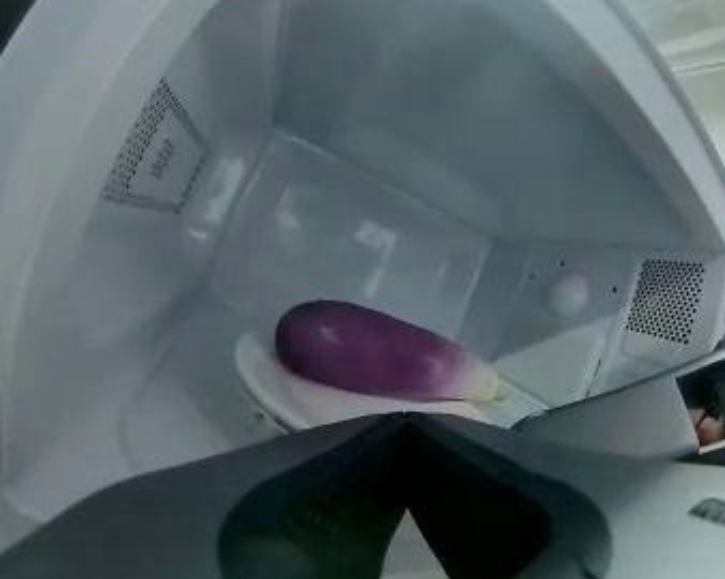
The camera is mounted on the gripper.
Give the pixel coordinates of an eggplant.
[372, 350]
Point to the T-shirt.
I can't see the T-shirt here.
